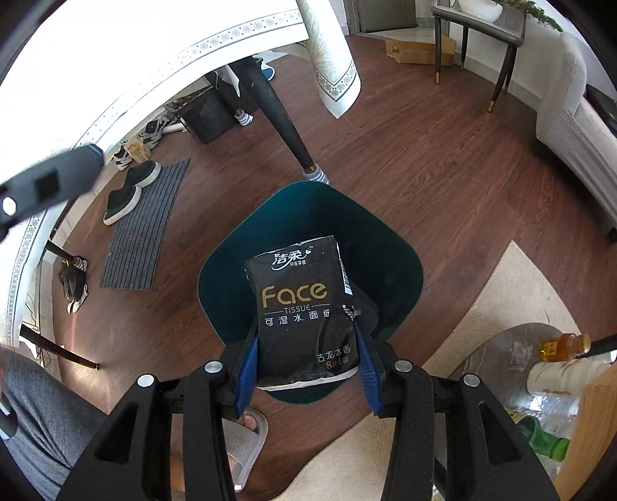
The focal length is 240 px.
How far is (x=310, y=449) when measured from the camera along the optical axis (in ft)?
1.309

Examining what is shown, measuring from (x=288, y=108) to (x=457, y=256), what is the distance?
2.789 ft

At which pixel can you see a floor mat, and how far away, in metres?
(143,231), 0.750 metres

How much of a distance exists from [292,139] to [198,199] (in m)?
0.445

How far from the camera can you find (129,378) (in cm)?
53.8

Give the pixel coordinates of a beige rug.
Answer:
(513, 293)

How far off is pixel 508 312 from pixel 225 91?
1125mm

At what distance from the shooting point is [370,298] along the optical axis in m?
0.474

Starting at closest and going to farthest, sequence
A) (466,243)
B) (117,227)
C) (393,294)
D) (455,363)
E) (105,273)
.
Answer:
1. (393,294)
2. (455,363)
3. (466,243)
4. (105,273)
5. (117,227)

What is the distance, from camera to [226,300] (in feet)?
1.098

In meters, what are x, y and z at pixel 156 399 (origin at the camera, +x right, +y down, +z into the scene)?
(-0.050, 0.046, 0.056)

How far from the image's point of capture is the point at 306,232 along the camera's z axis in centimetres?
39.7

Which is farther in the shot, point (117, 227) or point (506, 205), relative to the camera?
point (117, 227)

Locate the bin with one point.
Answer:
(393, 239)

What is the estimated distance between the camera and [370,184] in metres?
0.621

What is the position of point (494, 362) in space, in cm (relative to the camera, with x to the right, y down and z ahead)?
(32.1, 17.8, 28.3)

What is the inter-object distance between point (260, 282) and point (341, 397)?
43.8cm

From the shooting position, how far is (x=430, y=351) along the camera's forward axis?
1.424ft

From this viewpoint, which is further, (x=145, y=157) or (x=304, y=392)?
(x=145, y=157)

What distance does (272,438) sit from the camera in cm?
42.2
